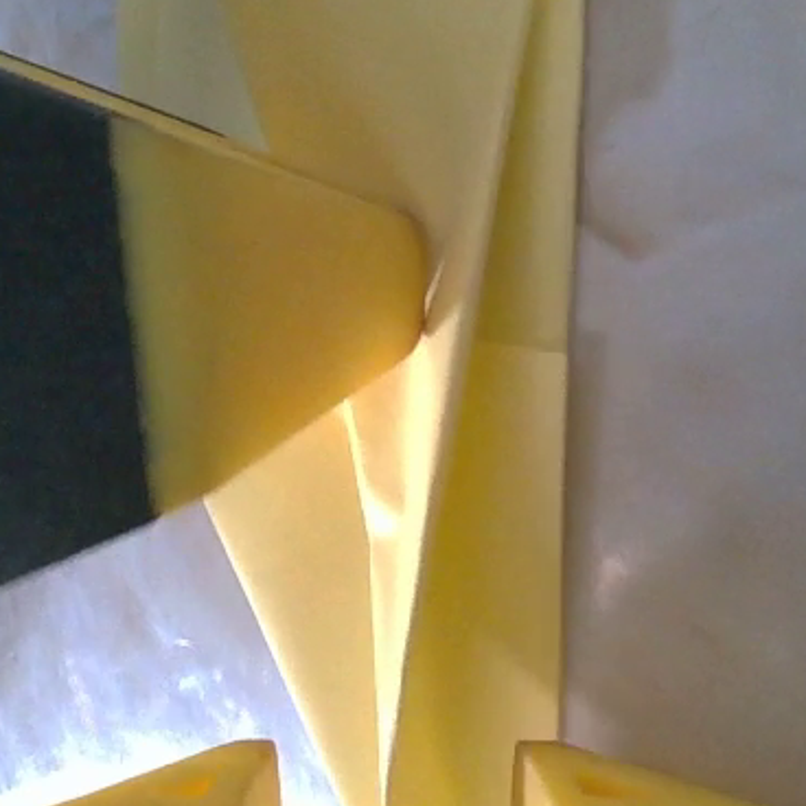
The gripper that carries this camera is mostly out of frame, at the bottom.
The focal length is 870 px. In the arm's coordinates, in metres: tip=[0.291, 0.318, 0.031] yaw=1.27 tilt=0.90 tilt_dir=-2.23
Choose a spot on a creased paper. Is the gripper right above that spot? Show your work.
Creased paper: pixel (469, 493)
Going straight down, the gripper lands at: (519, 727)
Error right in the picture: about -0.008 m
Error up in the picture: about 0.028 m
Picture right, in the arm's axes = (cos(yaw), sin(yaw)) = (cos(1.27), sin(1.27)) = (0.296, 0.955)
Picture up, in the arm's axes = (-sin(yaw), cos(yaw)) = (-0.955, 0.296)
Move = error right * picture right + error up * picture up = -0.008 * (0.296, 0.955) + 0.028 * (-0.955, 0.296) = (-0.029, 0.001) m
New position = tip + move = (0.291, 0.318) + (-0.029, 0.001) = (0.262, 0.319) m
Distance to move = sqrt((-0.029)^2 + 0.001^2) = 0.029 m
Lined up (within 0.02 m)? 0.029 >= 0.02, so no
